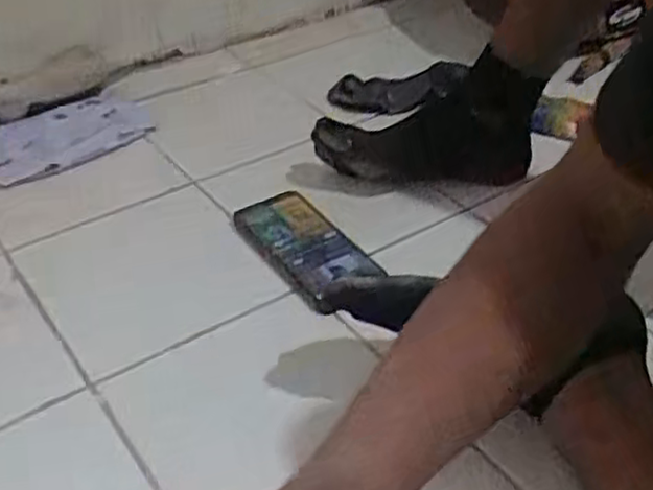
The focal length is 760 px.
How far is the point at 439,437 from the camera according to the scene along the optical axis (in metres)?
0.357

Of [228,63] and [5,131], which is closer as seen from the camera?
[5,131]

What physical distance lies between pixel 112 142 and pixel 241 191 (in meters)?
0.167

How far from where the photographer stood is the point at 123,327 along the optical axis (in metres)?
0.781

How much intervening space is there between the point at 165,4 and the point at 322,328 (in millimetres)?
615

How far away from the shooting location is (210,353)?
2.010 feet

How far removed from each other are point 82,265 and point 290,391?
293mm

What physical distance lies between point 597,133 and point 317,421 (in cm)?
29.7

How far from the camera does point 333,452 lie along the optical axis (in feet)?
1.143

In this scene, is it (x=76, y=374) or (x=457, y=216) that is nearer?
(x=76, y=374)

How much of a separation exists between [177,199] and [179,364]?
23.6 cm

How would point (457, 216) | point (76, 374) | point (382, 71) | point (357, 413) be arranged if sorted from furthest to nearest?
1. point (382, 71)
2. point (457, 216)
3. point (76, 374)
4. point (357, 413)

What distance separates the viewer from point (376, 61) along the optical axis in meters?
1.215

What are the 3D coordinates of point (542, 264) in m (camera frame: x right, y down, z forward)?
(0.108, 0.010, 0.382)

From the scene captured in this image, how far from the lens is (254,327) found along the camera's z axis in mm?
636

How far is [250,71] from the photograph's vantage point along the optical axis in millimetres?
1067

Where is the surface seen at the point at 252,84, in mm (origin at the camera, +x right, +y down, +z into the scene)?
(-98, -211, 1002)

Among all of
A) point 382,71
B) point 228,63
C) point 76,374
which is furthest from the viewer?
point 382,71

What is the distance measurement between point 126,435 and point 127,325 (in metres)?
0.234

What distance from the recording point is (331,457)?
0.348 m

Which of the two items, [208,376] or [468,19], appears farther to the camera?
[468,19]

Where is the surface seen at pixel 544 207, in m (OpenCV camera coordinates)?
(0.110, -0.019, 0.386)

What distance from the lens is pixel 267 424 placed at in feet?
1.872
